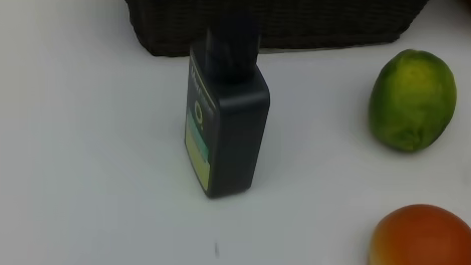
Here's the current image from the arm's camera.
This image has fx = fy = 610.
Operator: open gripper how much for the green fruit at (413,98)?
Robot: 56 millimeters
